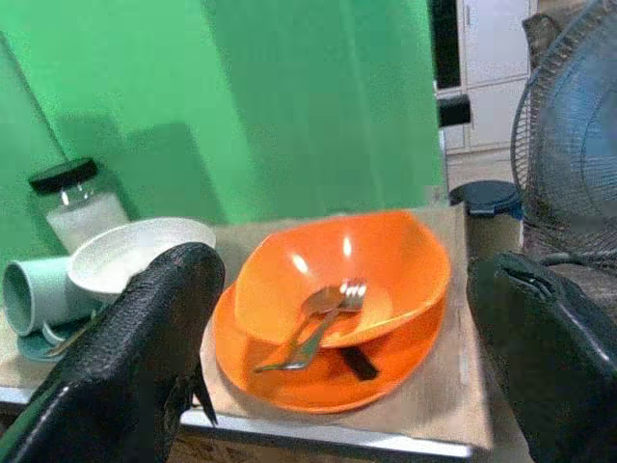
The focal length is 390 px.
- What's the camera's distance to the orange bowl near x=342, y=274 in centimetres? A rough figure will do. Number only.
= 38
- What depth would a depth sensor at the camera report for the spot at x=565, y=108 in centimetres? A rough figure will do. Number only.
= 56
- Farther one, the spot at x=367, y=195 or the orange plate near x=328, y=362?
= spot at x=367, y=195
- Need the farther of the spot at x=203, y=178 and the spot at x=320, y=51 from the camera.
= spot at x=203, y=178
- What depth would a depth sensor at the camera report for the spot at x=62, y=105 in centimetres? A rough figure will do. Number only.
= 56
- Please tell me the depth of the spot at x=175, y=72 as seen from the camera. (in centimetres) A rough figure will do. Number only.
= 49
